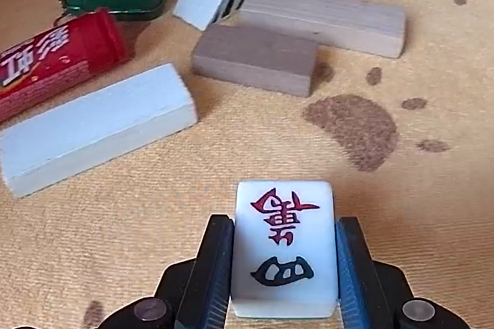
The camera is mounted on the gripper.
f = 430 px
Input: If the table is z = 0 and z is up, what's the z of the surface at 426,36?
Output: It's 0 millimeters up.
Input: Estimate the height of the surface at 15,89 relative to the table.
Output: It's 20 millimeters up.
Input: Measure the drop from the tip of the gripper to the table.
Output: The drop is 25 millimeters.
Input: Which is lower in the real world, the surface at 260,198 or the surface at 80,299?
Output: The surface at 80,299 is lower.
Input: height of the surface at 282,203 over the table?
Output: Its height is 38 millimeters.
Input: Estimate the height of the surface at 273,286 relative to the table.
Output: Its height is 39 millimeters.
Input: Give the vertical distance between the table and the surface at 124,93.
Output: It's 15 millimeters up.
